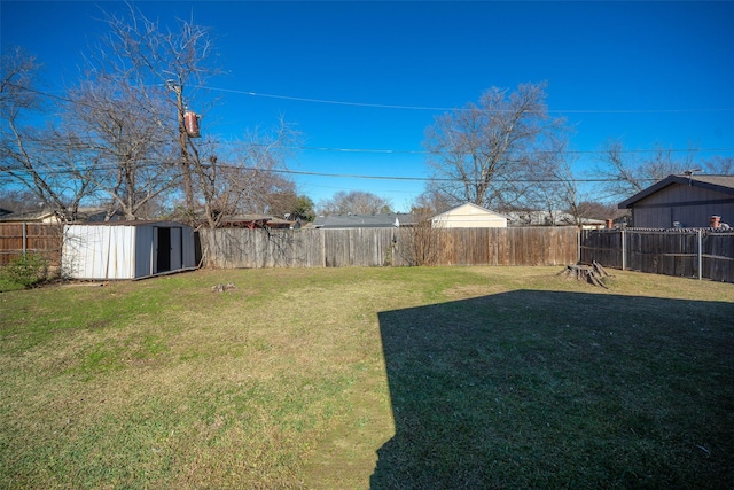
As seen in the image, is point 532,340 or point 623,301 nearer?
point 532,340

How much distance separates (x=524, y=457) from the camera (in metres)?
2.13

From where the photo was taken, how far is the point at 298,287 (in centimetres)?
884

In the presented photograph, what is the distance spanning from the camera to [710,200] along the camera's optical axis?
1083 cm

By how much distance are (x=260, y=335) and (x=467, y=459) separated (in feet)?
11.3

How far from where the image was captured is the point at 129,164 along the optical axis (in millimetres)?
15234

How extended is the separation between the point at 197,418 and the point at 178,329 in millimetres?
2880

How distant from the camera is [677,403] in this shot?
2727 millimetres

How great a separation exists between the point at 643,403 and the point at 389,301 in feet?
15.2

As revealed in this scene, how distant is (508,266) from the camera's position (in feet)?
42.9

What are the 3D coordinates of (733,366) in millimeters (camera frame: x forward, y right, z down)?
(3428, 3790, 1257)

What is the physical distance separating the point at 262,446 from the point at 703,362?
4.50m

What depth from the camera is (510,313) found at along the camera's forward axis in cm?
571

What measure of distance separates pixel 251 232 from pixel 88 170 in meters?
8.77

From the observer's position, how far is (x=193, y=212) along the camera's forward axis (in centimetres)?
1384

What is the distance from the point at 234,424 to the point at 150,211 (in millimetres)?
24585

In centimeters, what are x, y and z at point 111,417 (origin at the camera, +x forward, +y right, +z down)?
(268, -207, 139)

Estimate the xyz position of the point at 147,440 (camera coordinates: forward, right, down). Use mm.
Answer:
(2371, -1571, 1395)

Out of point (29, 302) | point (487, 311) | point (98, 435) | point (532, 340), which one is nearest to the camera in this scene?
point (98, 435)

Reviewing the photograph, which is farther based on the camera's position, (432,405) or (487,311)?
(487,311)

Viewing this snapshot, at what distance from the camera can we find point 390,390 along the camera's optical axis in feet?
10.1

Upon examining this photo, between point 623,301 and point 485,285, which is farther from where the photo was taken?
point 485,285

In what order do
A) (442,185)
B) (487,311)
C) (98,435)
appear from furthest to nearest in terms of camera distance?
(442,185)
(487,311)
(98,435)
